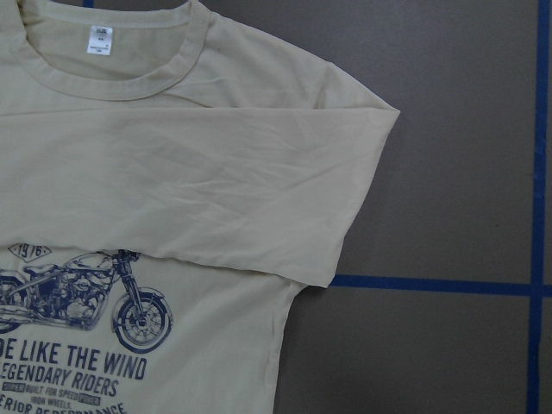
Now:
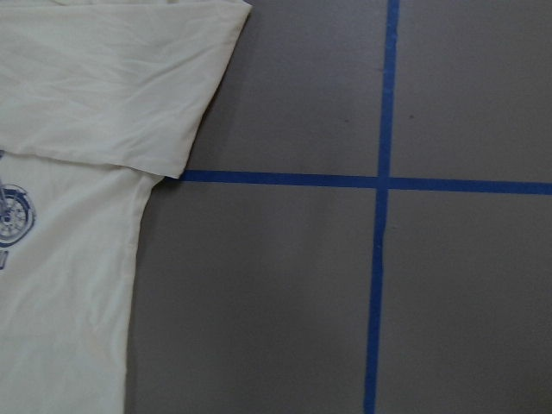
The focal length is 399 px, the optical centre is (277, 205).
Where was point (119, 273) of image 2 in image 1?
[264, 385]
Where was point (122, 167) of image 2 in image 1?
[268, 274]
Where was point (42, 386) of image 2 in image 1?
out of view
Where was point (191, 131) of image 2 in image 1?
[342, 239]
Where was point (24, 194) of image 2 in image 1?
[161, 298]
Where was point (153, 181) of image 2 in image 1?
[299, 288]
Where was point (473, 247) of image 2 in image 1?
out of view
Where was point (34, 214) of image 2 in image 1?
[170, 318]
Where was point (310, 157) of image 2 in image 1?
[460, 263]
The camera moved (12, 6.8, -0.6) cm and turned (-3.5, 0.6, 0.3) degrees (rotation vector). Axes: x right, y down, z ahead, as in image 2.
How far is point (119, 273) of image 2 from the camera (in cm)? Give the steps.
In image 1: (264, 385)
Lens distortion: small
Without the rotation = (264, 385) rotated by (3.5, -0.6, -0.3) degrees = (261, 357)
Shift in x = 261 − 119 = 142 px
Pixels from centre = 261 − 277 = -16 px
Depth = (focal length × move right − pixels from centre × move ahead) ÷ shift = (399 × 12 − (-16) × (-0.6)) ÷ 142 = (4788 − 9.6) ÷ 142 = 4778.4 ÷ 142 = 33.7 cm
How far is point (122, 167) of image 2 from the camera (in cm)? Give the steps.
In image 1: (268, 274)
Lens distortion: small
Without the rotation = (268, 274) rotated by (3.5, -0.6, -0.3) degrees = (264, 249)
Shift in x = 264 − 122 = 142 px
Pixels from centre = 264 − 277 = -13 px
Depth = (focal length × move right − pixels from centre × move ahead) ÷ shift = (399 × 12 − (-13) × (-0.6)) ÷ 142 = (4788 − 7.8) ÷ 142 = 4780.2 ÷ 142 = 33.7 cm
